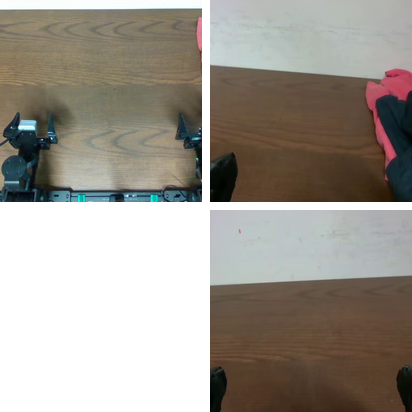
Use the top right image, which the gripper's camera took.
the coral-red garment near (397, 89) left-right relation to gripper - right
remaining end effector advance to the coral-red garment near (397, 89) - 0.372m
